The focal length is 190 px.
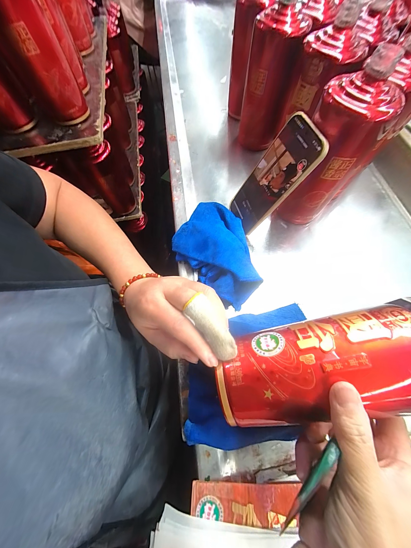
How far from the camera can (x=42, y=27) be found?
11.66 inches

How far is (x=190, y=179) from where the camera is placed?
40.5 cm

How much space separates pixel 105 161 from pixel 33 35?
18.8cm

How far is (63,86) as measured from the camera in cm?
34.6

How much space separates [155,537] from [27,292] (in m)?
0.265

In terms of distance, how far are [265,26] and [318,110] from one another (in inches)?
7.10

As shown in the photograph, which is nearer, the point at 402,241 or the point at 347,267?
the point at 402,241

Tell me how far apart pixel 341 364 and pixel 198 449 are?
0.604 feet

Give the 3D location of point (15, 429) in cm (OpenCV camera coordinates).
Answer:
(-13.0, 10.7, 12.9)

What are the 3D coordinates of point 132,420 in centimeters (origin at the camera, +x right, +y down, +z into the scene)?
(-7.8, 15.7, 20.0)

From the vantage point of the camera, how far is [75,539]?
6.36 inches

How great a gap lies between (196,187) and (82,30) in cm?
47.6

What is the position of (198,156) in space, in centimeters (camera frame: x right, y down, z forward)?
(-1.5, -25.4, 43.0)

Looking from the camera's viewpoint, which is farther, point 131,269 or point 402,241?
point 402,241

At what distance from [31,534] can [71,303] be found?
6.21 inches

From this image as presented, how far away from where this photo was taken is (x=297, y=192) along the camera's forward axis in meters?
0.294

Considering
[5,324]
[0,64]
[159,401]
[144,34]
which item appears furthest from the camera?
[144,34]

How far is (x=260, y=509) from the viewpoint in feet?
0.602

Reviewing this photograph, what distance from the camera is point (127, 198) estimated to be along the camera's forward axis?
53.3cm

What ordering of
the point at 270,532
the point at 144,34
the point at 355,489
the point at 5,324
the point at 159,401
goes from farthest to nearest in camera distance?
the point at 144,34
the point at 159,401
the point at 270,532
the point at 5,324
the point at 355,489

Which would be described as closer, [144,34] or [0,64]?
[0,64]

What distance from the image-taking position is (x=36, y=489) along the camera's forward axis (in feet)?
0.423

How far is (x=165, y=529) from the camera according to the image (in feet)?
0.597
